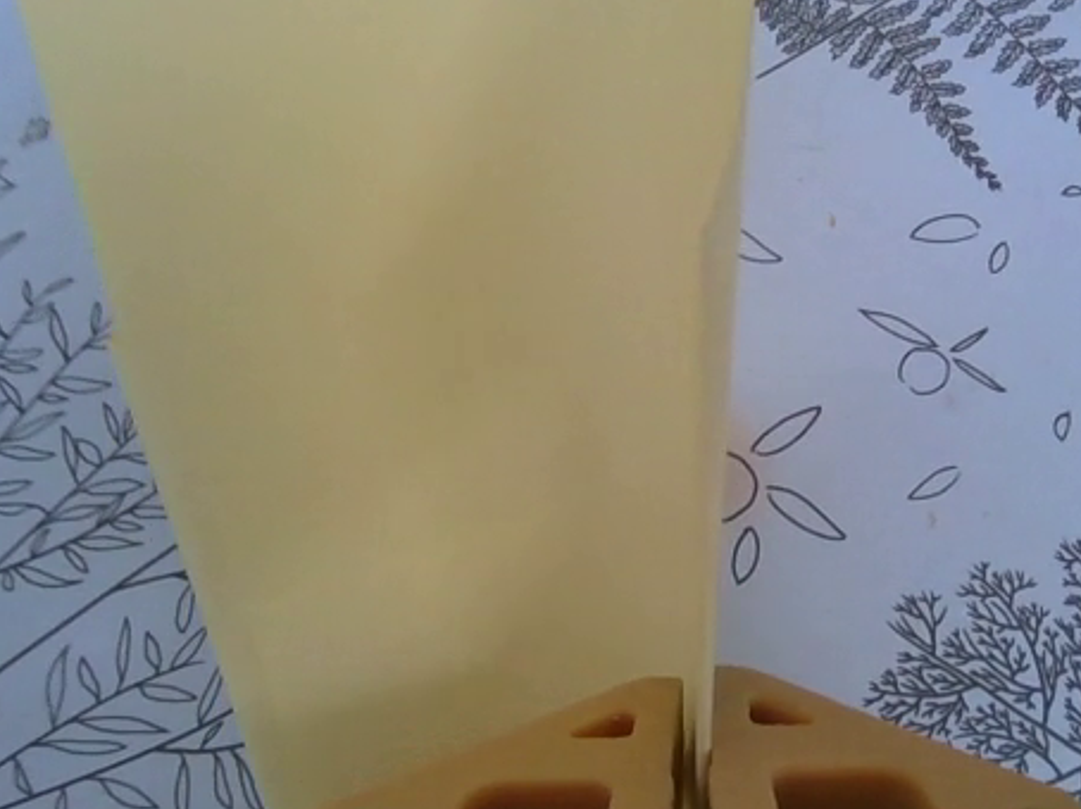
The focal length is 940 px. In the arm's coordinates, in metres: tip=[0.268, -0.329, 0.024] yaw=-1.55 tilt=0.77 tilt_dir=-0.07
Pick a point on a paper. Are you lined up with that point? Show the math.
Paper: at (398, 274)
Going straight down, the gripper lands at: (681, 712)
Error right in the picture ≈ -0.035 m
Error up in the picture ≈ 0.052 m
Picture right, in the arm's axes = (cos(yaw), sin(yaw)) = (cos(-1.55), sin(-1.55)) = (0.021, -1.000)
Picture up, in the arm's axes = (-sin(yaw), cos(yaw)) = (1.000, 0.021)
Move = error right · picture right + error up · picture up = -0.035 · (0.021, -1.000) + 0.052 · (1.000, 0.021) = (0.051, 0.036) m
New position = tip + move = (0.268, -0.329) + (0.051, 0.036) = (0.319, -0.293) m
Distance to move = √(0.051² + 0.036²) = 0.062 m
Lined up (within 0.02 m)? 0.062 ≥ 0.02, so no
